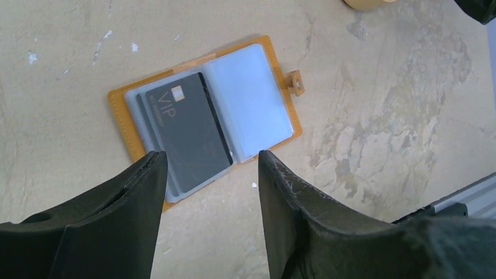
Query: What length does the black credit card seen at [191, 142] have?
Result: 3.3 inches
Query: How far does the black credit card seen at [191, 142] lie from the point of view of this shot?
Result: 10.1 inches
